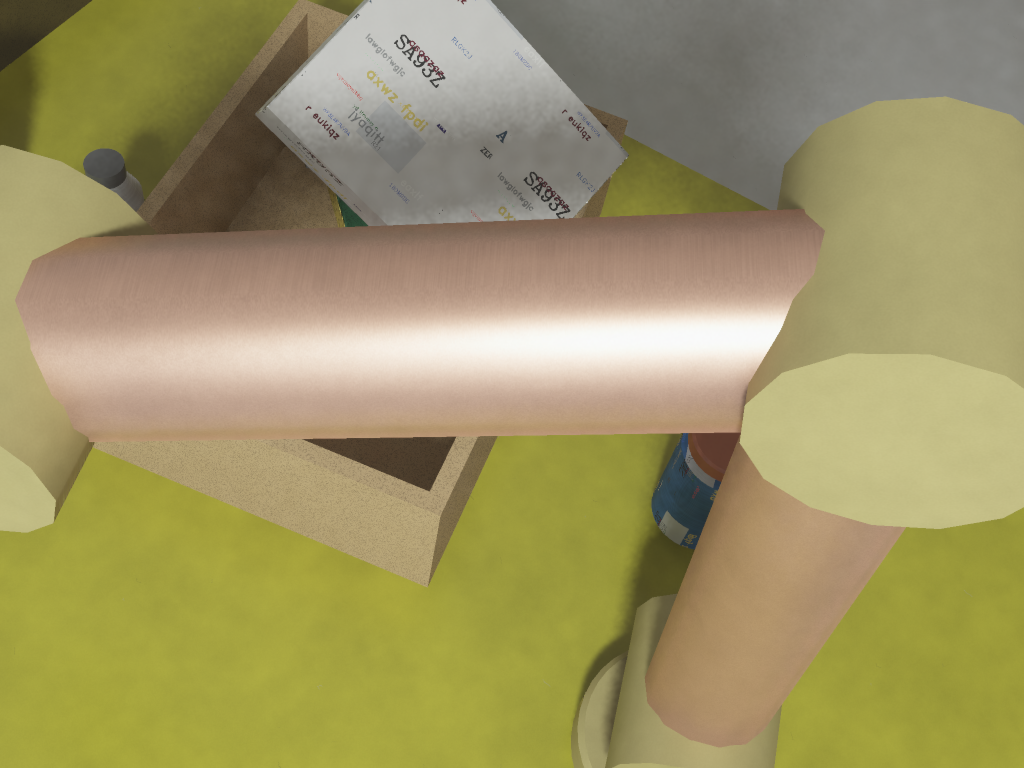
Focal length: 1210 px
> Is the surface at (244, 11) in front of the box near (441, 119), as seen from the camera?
No.
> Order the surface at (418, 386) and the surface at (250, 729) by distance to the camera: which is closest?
surface at (418, 386)
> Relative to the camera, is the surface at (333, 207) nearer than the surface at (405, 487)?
No.
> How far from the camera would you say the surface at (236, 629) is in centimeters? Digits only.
85.4
